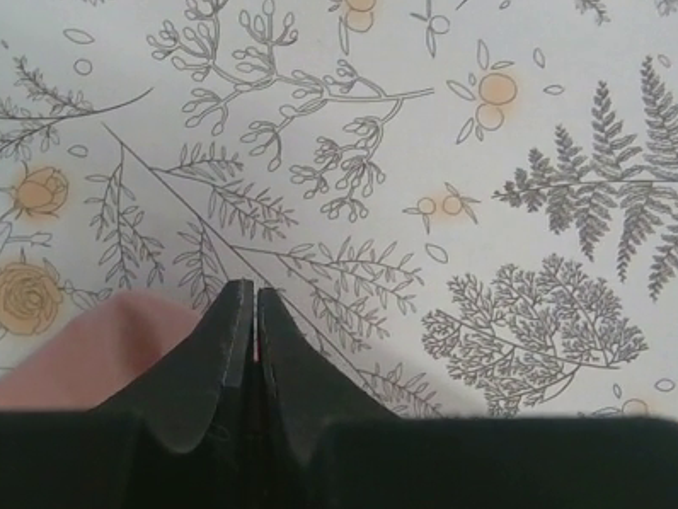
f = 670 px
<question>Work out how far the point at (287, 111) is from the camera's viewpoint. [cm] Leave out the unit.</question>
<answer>23.4</answer>
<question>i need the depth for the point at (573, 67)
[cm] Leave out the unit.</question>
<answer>23.8</answer>
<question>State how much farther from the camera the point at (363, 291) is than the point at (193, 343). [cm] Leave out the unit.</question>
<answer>13.3</answer>
